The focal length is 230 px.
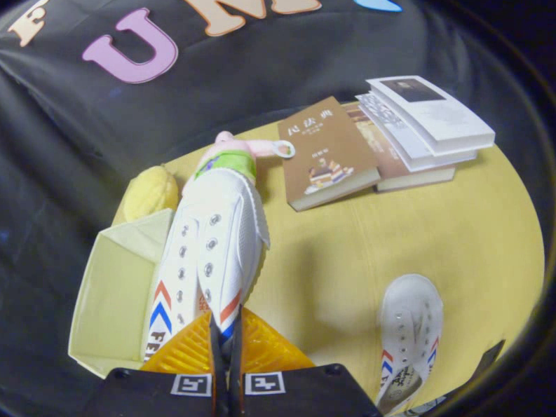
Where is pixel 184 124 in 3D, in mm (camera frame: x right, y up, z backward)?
(-319, 358, -735)

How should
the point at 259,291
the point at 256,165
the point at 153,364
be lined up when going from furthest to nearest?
the point at 256,165, the point at 259,291, the point at 153,364

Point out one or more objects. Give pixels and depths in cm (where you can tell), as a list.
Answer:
- soft yellow ball (151, 191): 48.8 cm
- yellow desk (404, 236): 33.3 cm
- black cloth (5, 194)
- brown book (327, 155): 40.9 cm
- open pale box (117, 292): 32.7 cm

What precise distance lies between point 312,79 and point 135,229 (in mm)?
688

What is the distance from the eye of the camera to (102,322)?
0.27 meters

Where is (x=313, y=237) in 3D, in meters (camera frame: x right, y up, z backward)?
(0.063, -0.055, -0.392)

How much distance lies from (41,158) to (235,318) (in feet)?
3.36

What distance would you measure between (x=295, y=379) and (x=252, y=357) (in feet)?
0.10

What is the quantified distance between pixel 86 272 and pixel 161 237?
0.535 ft

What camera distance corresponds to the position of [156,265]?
44.1 cm

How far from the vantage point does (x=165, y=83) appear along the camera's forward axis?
597mm

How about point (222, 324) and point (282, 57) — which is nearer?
point (222, 324)

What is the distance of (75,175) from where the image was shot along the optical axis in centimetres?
67.6

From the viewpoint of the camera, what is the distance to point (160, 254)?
1.320 ft

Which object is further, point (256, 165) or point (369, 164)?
point (256, 165)

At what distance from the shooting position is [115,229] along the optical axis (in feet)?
1.09

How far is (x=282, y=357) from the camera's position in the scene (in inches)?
3.26

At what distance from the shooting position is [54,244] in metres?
0.56
